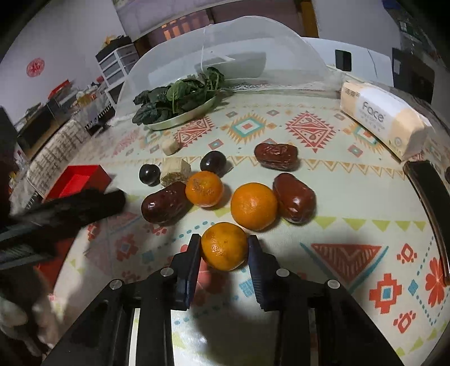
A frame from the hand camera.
The depth of the red tray at [77, 178] is 0.31 m.
The physical width of the orange at [253, 201] comes out to 0.03 m.
